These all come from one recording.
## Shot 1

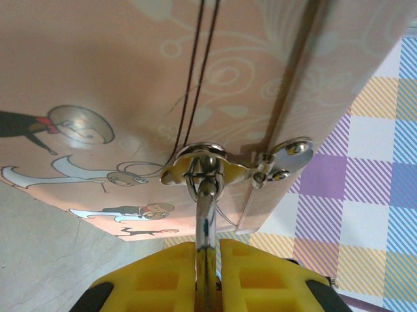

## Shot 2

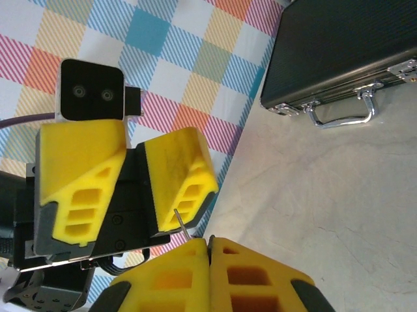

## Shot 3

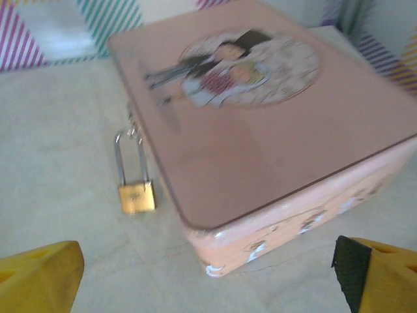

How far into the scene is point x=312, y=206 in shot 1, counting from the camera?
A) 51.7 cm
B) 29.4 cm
A
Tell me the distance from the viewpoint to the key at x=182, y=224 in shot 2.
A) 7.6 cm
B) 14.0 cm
B
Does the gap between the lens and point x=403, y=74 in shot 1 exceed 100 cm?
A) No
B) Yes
A
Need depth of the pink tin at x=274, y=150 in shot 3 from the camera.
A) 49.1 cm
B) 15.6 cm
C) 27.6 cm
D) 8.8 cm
B
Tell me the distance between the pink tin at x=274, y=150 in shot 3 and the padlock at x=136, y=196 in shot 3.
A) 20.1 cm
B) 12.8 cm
B
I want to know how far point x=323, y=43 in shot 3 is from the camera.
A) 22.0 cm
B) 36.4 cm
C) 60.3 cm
A
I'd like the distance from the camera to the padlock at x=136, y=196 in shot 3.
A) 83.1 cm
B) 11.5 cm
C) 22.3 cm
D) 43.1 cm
C
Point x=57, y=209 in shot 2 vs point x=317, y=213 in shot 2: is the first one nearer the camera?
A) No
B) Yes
B
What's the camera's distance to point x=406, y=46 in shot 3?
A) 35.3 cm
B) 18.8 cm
A
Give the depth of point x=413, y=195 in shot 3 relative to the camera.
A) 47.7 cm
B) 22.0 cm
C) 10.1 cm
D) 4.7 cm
B
